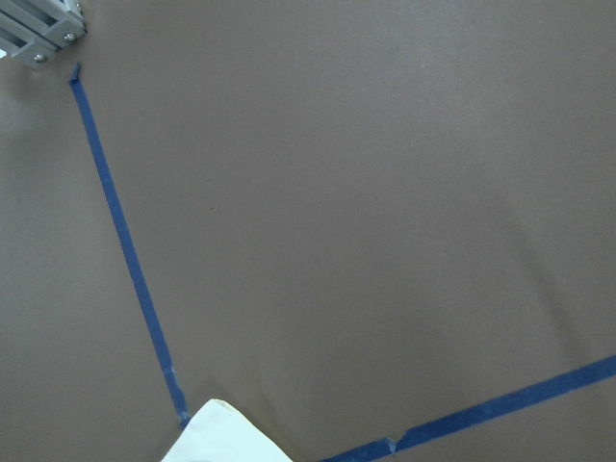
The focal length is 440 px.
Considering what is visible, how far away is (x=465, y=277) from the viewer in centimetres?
26.6

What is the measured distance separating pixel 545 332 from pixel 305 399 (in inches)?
5.81

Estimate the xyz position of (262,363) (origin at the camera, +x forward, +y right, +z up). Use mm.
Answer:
(295, -31, -89)

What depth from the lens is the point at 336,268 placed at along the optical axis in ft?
0.950

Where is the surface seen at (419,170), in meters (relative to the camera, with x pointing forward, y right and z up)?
(0.282, 0.070, 0.037)

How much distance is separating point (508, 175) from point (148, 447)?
11.81 inches

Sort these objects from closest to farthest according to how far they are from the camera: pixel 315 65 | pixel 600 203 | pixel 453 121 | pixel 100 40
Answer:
pixel 600 203 → pixel 453 121 → pixel 315 65 → pixel 100 40

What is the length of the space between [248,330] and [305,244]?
70mm

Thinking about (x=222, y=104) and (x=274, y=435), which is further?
(x=222, y=104)

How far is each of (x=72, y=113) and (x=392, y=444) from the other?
34.8 centimetres

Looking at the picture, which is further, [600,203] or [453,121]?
[453,121]

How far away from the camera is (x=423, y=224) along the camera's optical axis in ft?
0.909

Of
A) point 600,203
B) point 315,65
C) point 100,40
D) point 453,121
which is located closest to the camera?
point 600,203

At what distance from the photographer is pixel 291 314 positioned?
0.294 metres

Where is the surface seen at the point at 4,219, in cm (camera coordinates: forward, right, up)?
(37.6, -25.8, 0.8)

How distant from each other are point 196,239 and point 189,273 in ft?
0.084

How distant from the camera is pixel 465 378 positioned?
25.9 centimetres

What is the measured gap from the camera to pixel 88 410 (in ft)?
1.083

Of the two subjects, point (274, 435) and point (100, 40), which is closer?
point (274, 435)

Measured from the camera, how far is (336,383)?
27.9cm

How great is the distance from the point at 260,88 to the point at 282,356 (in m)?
0.189

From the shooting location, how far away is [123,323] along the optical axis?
0.330 metres

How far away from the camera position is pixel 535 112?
10.46 inches
